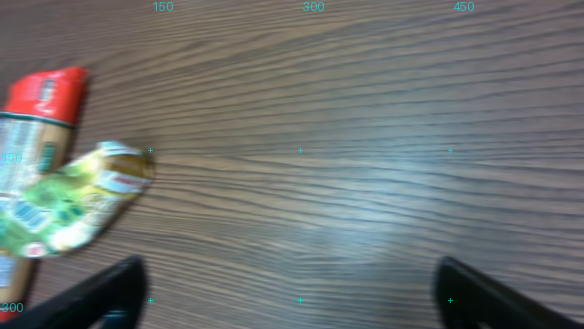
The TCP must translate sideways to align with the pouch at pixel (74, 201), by 186 mm to the left.
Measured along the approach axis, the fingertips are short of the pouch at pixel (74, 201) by 143 mm.
